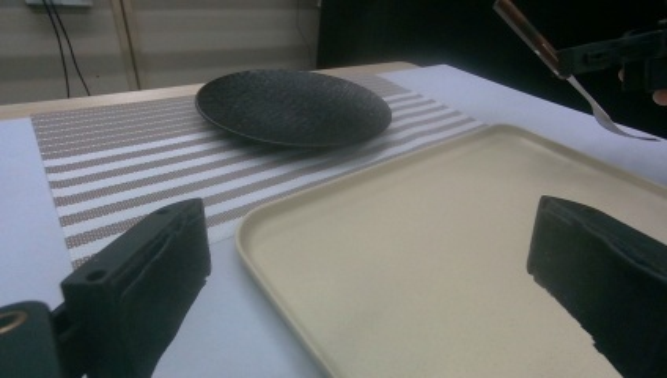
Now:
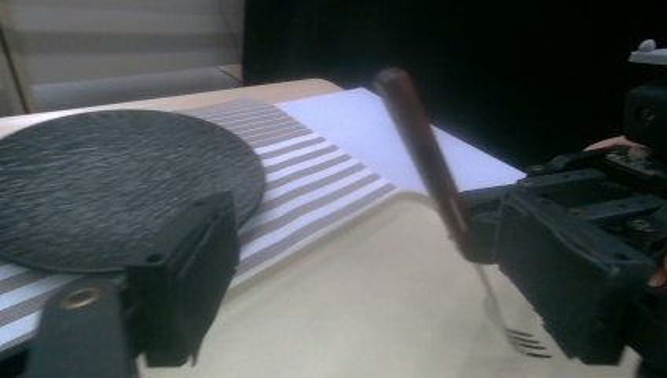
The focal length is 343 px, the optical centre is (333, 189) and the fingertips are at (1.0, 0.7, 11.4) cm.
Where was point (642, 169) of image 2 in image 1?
out of view
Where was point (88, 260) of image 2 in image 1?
[268, 136]
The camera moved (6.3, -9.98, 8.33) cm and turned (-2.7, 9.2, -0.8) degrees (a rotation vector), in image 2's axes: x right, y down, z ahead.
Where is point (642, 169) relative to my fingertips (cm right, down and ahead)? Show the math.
Same point in image 1: out of view, so can't triangulate
Estimated depth ≈ 16.7 cm
Right of the camera ≈ 15.2 cm
Down from the camera ≈ -1.0 cm
From the fingertips = (right, down, depth) - fingertips = (15.2, -1.0, 16.7) - (1.0, 0.7, 11.4) = (14.2, -1.7, 5.3) cm
Is that point where the fingertips would close? no
